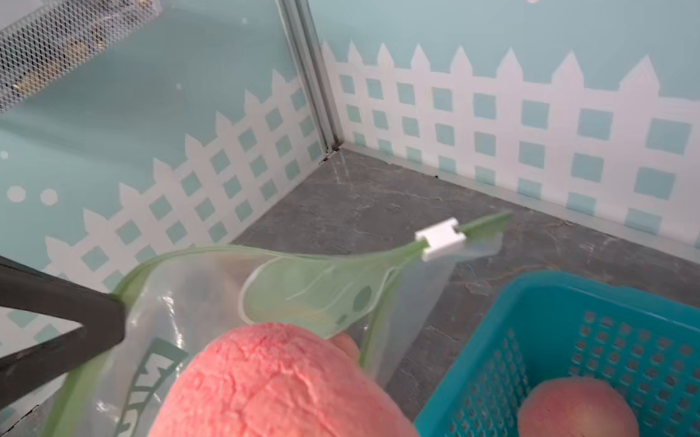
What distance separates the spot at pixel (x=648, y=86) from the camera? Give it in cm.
around 44.9 centimetres
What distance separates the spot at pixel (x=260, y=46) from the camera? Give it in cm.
around 66.7 centimetres
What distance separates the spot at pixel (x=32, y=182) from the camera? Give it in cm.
around 48.0 centimetres
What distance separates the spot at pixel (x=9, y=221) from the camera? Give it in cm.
around 47.1 centimetres
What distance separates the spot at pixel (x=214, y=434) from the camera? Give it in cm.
around 6.9 centimetres
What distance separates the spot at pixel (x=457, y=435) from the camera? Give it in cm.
around 30.4 centimetres
